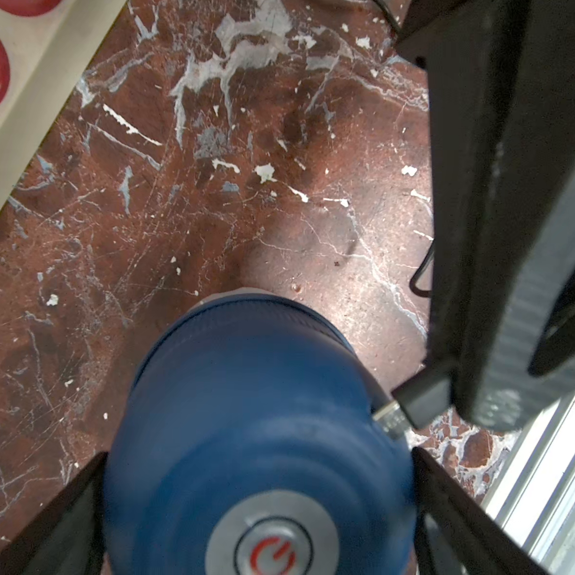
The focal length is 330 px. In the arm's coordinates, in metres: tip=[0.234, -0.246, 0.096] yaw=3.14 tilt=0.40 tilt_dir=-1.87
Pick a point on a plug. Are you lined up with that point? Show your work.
Plug: pixel (422, 396)
Spot straight below the gripper: (255, 467)
Offset right in the image ≈ 0.034 m
Offset up in the image ≈ 0.029 m
Image right, in the arm's axes = (cos(yaw), sin(yaw)) = (cos(3.14), sin(3.14)) = (-1.000, 0.002)
Image up, in the arm's axes = (-sin(yaw), cos(yaw)) = (-0.002, -1.000)
Move = offset right * image right + offset up * image up = 0.034 * (-1.000, 0.002) + 0.029 * (-0.002, -1.000) = (-0.034, -0.029) m
New position = tip + move = (0.234, -0.246) + (-0.034, -0.029) = (0.200, -0.275) m
Length of the move = sqrt((-0.034)^2 + (-0.029)^2) = 0.045 m
Lined up (within 0.02 m)? 0.045 >= 0.02, so no
